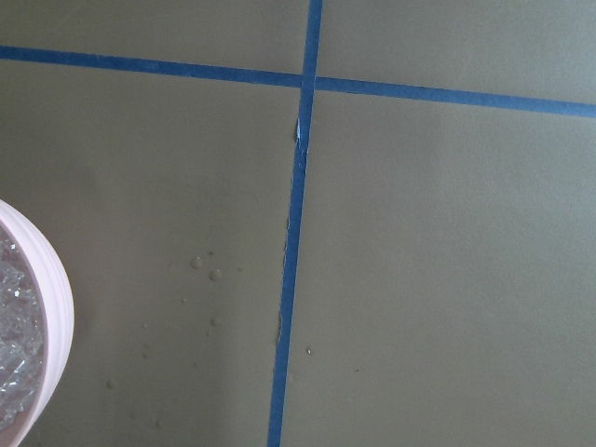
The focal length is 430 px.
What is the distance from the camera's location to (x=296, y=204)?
13.20 inches

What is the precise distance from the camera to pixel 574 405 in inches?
13.56

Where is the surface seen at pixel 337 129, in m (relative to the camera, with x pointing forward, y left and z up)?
(0.335, -0.030, 0.072)

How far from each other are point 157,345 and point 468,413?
0.252 meters

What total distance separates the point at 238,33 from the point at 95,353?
0.271m

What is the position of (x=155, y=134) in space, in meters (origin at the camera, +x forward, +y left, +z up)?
(0.331, 0.111, 0.067)

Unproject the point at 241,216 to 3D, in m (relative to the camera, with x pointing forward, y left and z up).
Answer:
(0.334, 0.045, 0.004)

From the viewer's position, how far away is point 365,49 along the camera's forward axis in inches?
13.14

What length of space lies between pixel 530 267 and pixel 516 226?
0.035 meters

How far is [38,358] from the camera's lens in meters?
0.283

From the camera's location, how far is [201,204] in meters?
0.333

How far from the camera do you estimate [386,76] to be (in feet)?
1.098

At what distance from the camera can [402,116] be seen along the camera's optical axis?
0.336m

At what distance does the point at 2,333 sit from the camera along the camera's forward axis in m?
0.280

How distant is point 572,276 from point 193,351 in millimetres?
306

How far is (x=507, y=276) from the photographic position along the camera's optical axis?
0.341 meters

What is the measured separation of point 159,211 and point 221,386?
0.475ft

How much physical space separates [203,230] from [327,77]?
152mm
